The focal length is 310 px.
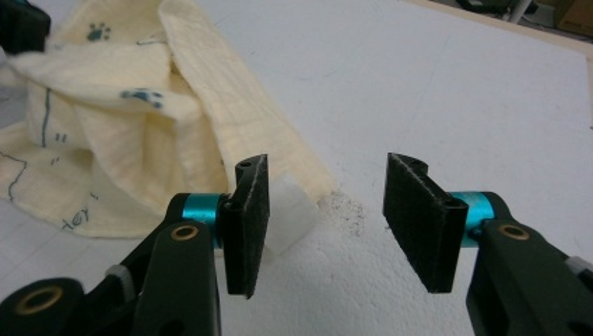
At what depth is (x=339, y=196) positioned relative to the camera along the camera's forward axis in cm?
17.9

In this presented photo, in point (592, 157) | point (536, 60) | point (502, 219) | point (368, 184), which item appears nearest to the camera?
point (502, 219)

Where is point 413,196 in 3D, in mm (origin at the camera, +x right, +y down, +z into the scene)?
(32, 8, 84)

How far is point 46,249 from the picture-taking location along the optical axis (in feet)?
0.492

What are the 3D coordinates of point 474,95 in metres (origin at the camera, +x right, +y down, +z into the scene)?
(0.145, -0.058, 0.246)

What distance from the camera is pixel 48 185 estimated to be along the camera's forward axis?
0.158 m

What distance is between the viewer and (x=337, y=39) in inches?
11.38

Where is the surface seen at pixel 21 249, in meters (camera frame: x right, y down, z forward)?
(-0.136, 0.041, 0.150)

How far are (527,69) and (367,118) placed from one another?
177 mm

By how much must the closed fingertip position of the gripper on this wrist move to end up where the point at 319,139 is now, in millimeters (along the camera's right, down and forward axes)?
(7, -26, 94)

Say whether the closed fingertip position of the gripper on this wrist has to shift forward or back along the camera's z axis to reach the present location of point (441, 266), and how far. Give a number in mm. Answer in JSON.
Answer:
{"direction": "back", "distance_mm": 39}

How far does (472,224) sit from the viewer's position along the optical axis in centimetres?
7.3

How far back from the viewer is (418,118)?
0.739 ft

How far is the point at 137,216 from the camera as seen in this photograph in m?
0.140

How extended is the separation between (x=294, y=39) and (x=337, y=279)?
22.3 centimetres

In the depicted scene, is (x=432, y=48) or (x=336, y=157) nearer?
(x=336, y=157)

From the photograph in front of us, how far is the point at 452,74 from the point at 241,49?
0.611 feet

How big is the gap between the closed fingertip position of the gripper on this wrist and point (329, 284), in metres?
0.061

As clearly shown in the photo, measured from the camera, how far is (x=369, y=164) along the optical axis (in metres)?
0.195

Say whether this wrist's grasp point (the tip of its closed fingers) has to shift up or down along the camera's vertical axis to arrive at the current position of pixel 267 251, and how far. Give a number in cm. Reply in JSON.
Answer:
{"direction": "down", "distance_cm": 3.6}

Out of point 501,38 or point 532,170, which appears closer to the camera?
point 532,170

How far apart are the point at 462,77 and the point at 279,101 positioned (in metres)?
0.162

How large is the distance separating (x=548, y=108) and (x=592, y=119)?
0.031m

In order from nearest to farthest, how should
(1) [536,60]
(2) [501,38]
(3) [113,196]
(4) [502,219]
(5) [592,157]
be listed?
1. (4) [502,219]
2. (3) [113,196]
3. (5) [592,157]
4. (1) [536,60]
5. (2) [501,38]

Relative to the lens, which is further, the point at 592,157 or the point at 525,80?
the point at 525,80

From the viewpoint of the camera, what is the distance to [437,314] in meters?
0.141

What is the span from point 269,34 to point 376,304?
0.249 meters
